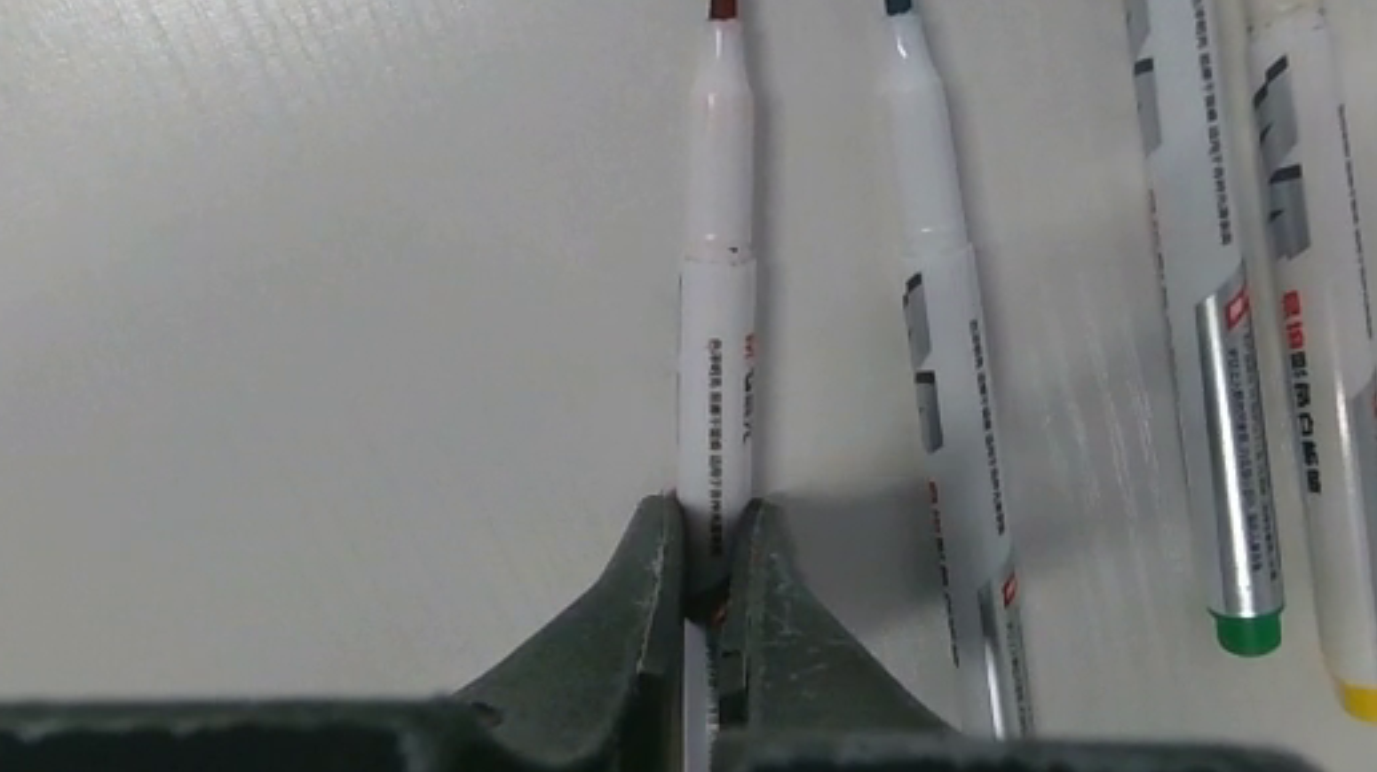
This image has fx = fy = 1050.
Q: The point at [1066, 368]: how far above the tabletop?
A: Around 0.0 centimetres
